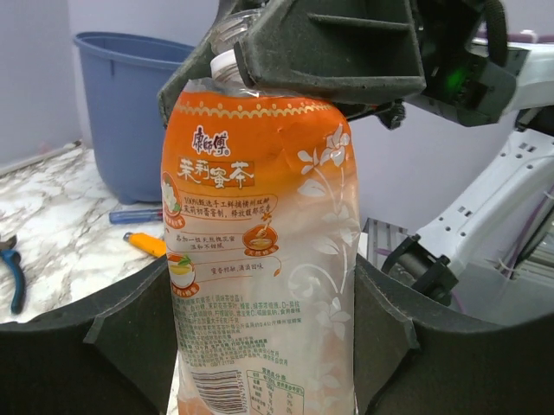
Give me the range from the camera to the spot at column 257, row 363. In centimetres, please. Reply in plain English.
11.1 cm, roughly.
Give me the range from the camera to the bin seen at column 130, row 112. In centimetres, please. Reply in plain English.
54.0 cm, roughly.
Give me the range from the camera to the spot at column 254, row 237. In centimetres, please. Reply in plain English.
10.1 cm, roughly.
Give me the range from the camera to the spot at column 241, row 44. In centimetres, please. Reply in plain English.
8.9 cm, roughly.
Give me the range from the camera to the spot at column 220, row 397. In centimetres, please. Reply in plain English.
11.5 cm, roughly.
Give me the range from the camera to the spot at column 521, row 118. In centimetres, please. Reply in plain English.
41.4 cm, roughly.
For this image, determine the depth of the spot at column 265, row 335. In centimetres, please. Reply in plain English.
The depth is 11.0 cm.
